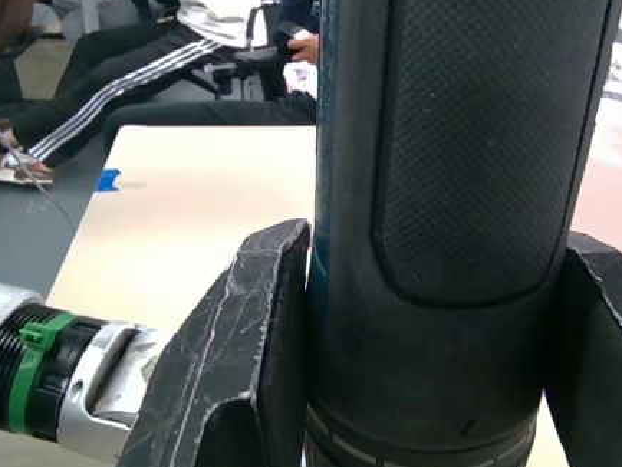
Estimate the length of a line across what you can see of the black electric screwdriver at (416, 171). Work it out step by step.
Actual size ≈ 3.1 cm
Endpoints: (318, 167), (581, 179)
Size in pixels = √((581 - 318)² + (179 - 167)²) = 263 px
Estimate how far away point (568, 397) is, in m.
0.076
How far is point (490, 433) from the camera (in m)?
0.078
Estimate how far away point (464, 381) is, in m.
0.073
